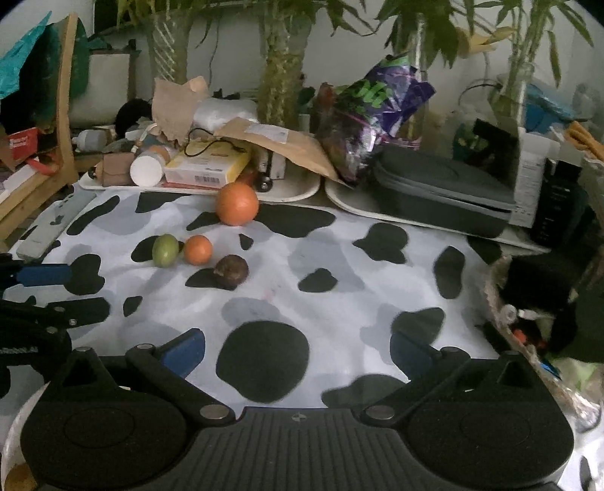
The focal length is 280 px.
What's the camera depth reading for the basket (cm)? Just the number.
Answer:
22.7
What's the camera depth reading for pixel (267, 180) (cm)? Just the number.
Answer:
38.8
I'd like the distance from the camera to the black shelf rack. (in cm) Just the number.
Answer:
not found
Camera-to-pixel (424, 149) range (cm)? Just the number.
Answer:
49.1
